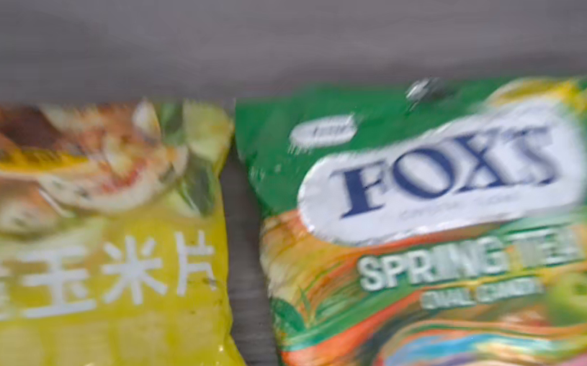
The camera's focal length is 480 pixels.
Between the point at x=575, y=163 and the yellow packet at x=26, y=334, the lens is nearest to the yellow packet at x=26, y=334.
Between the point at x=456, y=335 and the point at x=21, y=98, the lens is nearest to the point at x=456, y=335.
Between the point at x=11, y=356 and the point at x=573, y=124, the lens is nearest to the point at x=11, y=356.
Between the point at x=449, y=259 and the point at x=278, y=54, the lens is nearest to the point at x=449, y=259.
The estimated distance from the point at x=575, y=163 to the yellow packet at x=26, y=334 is 171 mm.
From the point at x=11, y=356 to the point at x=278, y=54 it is 134 mm.
